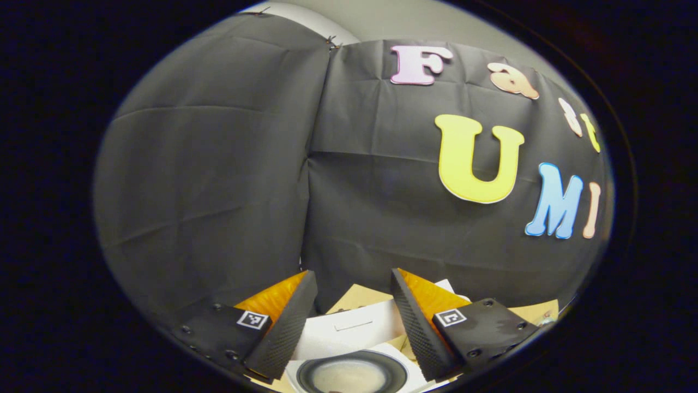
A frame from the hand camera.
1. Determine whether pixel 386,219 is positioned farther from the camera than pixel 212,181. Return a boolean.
true
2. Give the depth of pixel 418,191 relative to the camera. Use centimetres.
about 58.2 centimeters
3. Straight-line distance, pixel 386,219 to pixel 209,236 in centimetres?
about 66.4 centimeters
